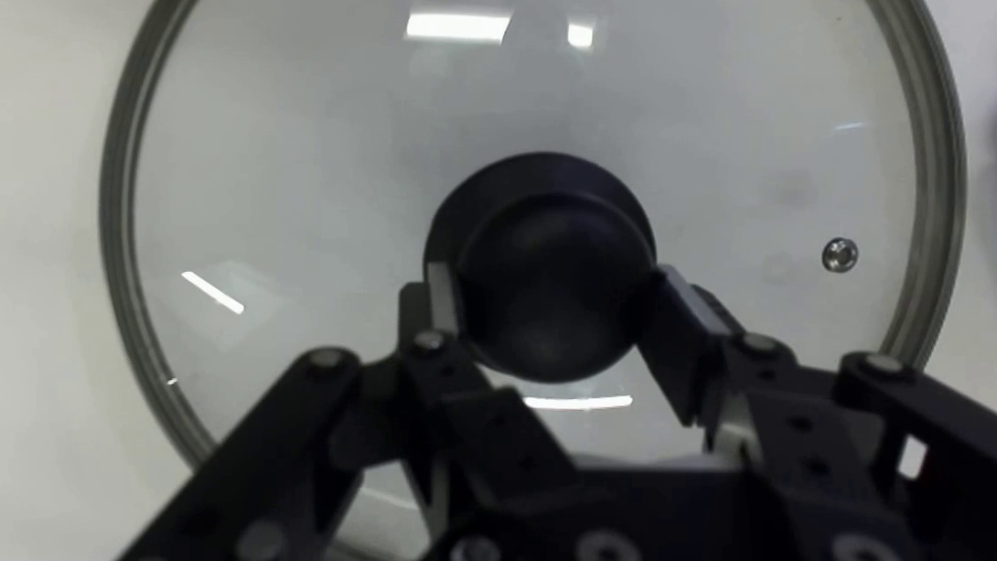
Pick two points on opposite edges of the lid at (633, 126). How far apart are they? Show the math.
Real size ≈ 25.2 cm
Edge pixels: (103, 198), (952, 84)
Apparent size = √((952 - 103)² + (198 - 84)²) = 857 px
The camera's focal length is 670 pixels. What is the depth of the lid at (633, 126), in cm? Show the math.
Distance from the camera = focal length · real size / apparent size = 670 · 25.2 / 857 = 19.7 cm
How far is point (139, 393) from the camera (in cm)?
22.5
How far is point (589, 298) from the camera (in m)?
0.16
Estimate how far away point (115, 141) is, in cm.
20.6
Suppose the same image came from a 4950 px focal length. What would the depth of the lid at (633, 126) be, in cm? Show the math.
Distance from the camera = focal length · real size / apparent size = 4950 · 25.2 / 857 = 145.6 cm
